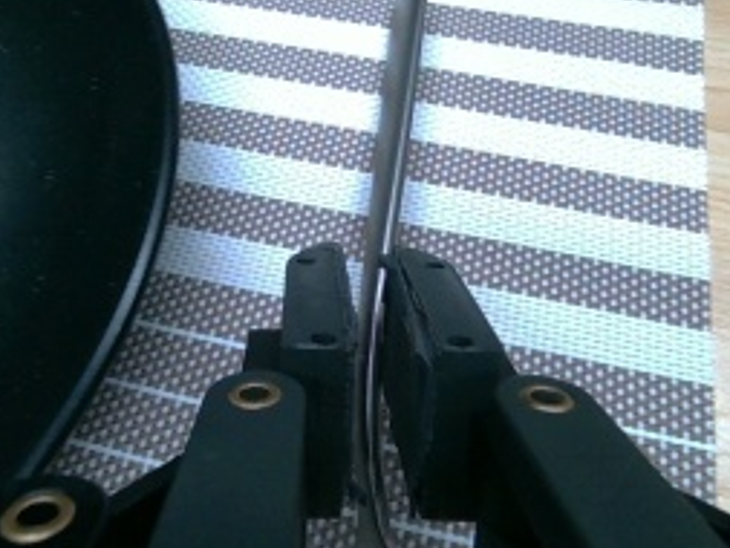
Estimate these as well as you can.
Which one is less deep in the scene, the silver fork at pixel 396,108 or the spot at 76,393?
It looks like the spot at 76,393 is nearer.

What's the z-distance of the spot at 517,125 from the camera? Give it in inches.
Its depth is about 5.9 inches.

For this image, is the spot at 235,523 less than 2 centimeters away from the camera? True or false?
False.

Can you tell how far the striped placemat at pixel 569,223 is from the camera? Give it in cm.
Looks like 13.8 centimeters.

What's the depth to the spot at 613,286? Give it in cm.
13.2 centimeters.

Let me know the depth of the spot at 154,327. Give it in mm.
123 millimeters, roughly.

